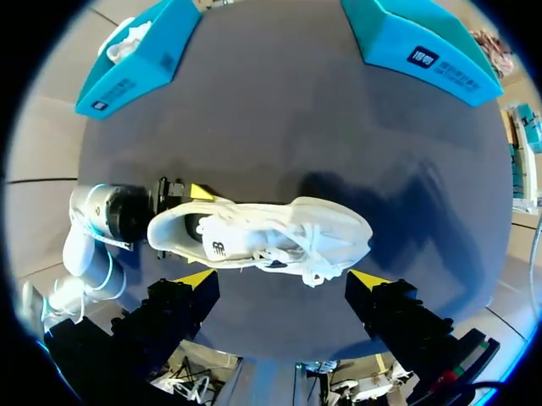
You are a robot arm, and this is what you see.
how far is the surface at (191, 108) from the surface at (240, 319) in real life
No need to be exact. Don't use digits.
Four hundred twenty-three millimetres
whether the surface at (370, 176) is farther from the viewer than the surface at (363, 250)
Yes
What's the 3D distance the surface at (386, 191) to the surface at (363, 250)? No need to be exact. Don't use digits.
One hundred twelve millimetres
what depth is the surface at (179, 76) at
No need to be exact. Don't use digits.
Two hundred sixty-five millimetres
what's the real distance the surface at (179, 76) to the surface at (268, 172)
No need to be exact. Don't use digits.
Three hundred sixteen millimetres
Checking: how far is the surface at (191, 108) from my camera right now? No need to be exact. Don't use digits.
Two hundred sixty-nine millimetres
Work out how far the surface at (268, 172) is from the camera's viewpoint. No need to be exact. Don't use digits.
Two hundred sixty-nine millimetres
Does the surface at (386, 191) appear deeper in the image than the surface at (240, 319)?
No
